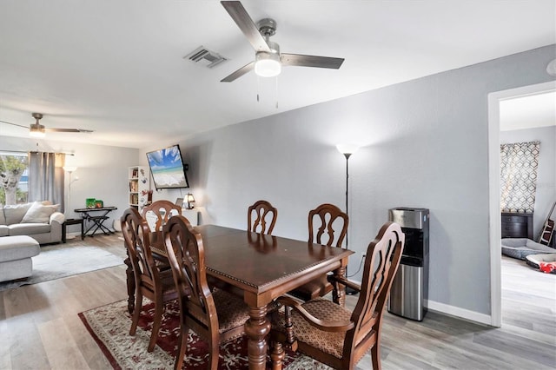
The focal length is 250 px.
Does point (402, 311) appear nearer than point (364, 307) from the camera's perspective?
No

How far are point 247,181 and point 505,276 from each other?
3.99m

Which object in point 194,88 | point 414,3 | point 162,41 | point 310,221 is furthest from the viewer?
point 194,88

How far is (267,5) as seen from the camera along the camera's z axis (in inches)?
61.8

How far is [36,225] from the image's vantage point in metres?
5.12

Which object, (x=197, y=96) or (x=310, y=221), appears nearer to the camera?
(x=310, y=221)

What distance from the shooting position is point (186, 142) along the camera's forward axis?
5781 mm

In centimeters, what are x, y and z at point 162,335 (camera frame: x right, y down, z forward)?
(-96, 125, 212)

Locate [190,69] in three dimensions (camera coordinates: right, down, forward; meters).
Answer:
(-0.85, -1.12, 2.47)

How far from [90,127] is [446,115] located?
18.7 ft

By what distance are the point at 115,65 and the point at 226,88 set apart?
1089 millimetres

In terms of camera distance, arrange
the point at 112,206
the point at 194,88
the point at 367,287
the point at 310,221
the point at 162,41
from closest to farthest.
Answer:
the point at 367,287, the point at 162,41, the point at 310,221, the point at 194,88, the point at 112,206

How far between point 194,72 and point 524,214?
247 inches

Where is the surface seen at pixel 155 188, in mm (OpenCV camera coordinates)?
(-3159, 79, 6598)

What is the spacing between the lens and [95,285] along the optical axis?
3.26 meters

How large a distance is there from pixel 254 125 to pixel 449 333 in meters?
3.63

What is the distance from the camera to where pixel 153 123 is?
4.58 m

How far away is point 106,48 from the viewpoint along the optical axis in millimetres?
2078

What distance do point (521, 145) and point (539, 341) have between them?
14.5 feet

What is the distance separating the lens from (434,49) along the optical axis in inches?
82.9

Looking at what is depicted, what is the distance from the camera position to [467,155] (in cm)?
241

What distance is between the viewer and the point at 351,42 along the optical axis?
2.01 meters
